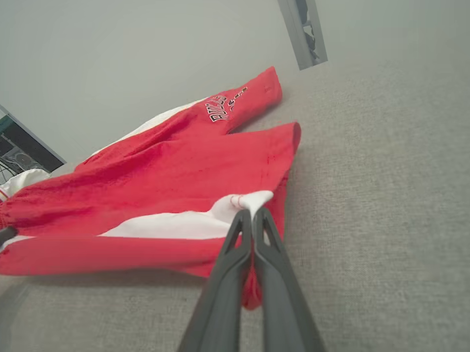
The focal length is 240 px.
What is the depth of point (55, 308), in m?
0.205
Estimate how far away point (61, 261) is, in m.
0.183
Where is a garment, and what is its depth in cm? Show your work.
Location: (132, 230)
Edge pixels: (33, 274), (299, 137)
Apparent span = √((299 − 33)² + (274 − 137)²) = 299 px
True span ≈ 23.8 cm
Depth = focal length × true span ÷ apparent span = 240 × 23.8 ÷ 299 = 19.1 cm
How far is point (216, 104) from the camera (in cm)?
28.2
